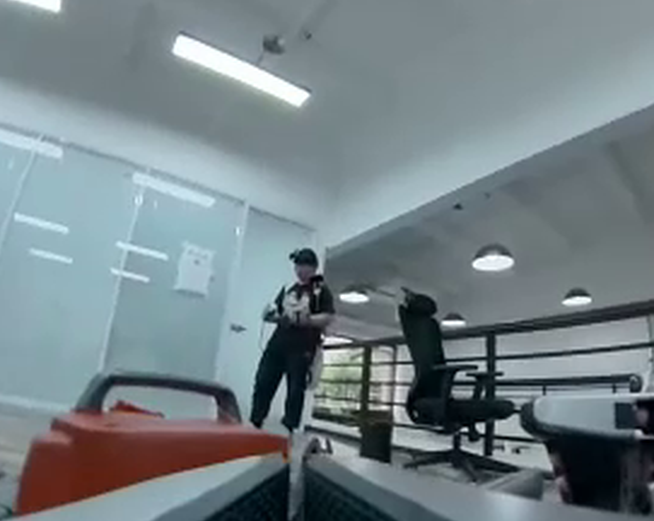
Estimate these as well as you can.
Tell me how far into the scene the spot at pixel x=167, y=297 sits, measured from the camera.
3365 mm.
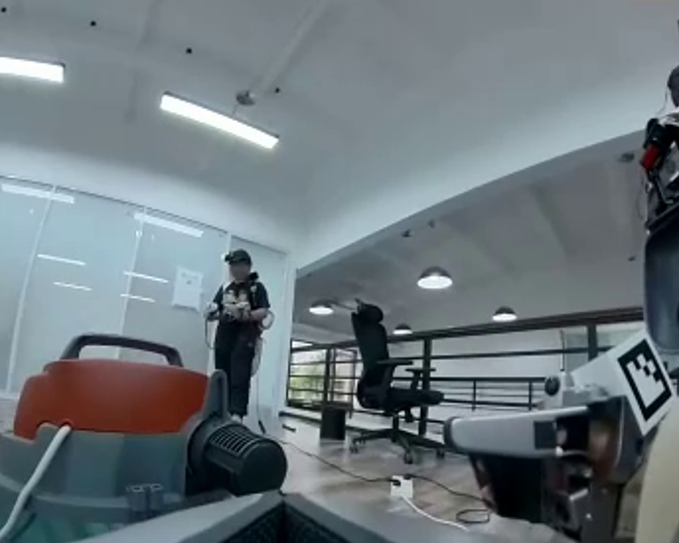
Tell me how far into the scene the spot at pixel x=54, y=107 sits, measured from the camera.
2727 mm.
